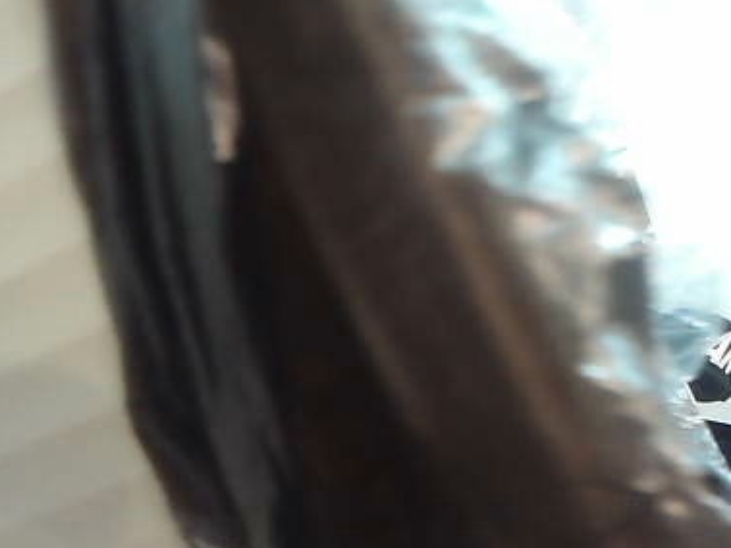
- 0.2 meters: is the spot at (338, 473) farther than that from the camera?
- nope
